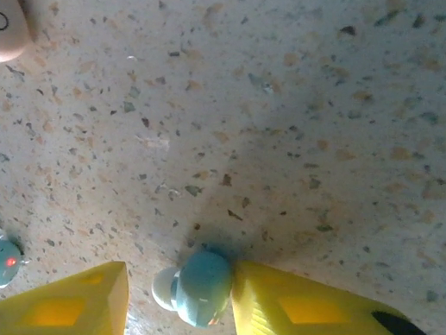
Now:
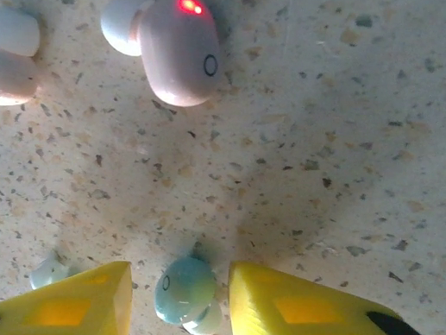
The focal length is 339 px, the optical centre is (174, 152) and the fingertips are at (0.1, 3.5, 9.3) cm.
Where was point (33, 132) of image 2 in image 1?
out of view
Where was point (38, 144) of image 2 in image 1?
out of view
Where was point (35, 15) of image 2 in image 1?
out of view
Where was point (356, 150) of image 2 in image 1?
[156, 86]
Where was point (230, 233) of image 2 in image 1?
[97, 183]
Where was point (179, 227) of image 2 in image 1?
[61, 181]
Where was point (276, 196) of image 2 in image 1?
[115, 141]
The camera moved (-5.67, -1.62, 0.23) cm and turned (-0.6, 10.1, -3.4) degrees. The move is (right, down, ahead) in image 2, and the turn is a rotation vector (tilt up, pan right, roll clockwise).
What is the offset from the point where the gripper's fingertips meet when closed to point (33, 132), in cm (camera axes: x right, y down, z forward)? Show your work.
Same point in image 1: out of view, so can't triangulate
Depth by eye: about 9.9 cm
Right of the camera = (x - centre x) * depth / focal length = (33 - 174) * 9.9 / 339 = -4.1 cm
Down from the camera = (y - centre y) * depth / focal length = (132 - 152) * 9.9 / 339 = -0.6 cm
From the fingertips = (right, down, depth) - fingertips = (-4.1, -0.6, 9.9) - (0.1, 3.5, 9.3) = (-4.2, -4.1, 0.6) cm
Would closing now pinch that exact spot? no
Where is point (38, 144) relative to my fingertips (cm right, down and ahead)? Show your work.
Same point in image 1: out of view, so can't triangulate
Depth by eye: about 10.0 cm
Right of the camera = (x - centre x) * depth / focal length = (38 - 174) * 10.0 / 339 = -4.0 cm
Down from the camera = (y - centre y) * depth / focal length = (144 - 152) * 10.0 / 339 = -0.2 cm
From the fingertips = (right, down, depth) - fingertips = (-4.0, -0.2, 10.0) - (0.1, 3.5, 9.3) = (-4.1, -3.7, 0.7) cm
Would closing now pinch that exact spot? no
